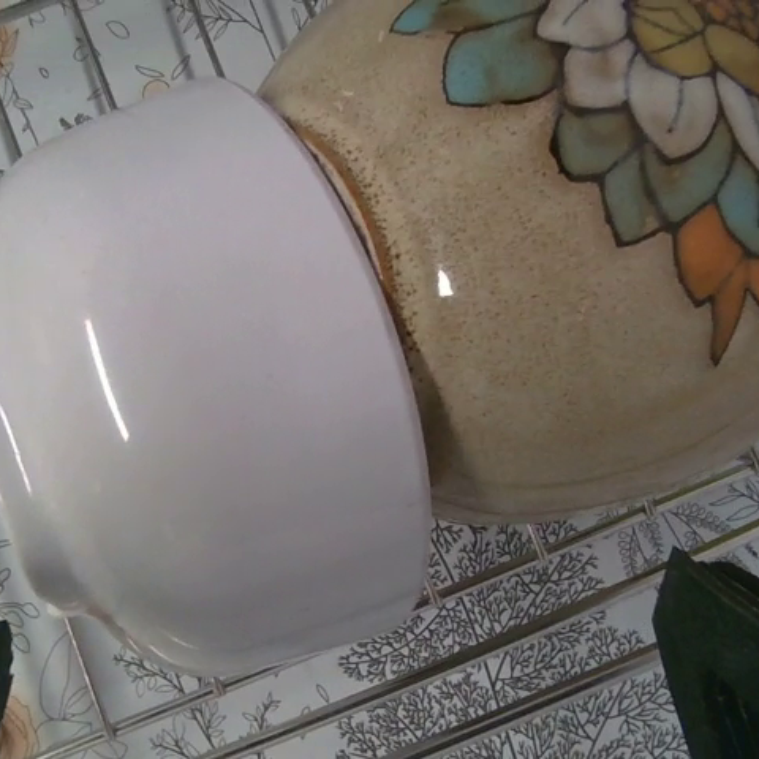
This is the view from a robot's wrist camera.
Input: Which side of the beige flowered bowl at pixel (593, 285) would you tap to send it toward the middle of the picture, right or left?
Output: Right.
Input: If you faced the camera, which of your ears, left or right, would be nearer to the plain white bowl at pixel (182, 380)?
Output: Right.
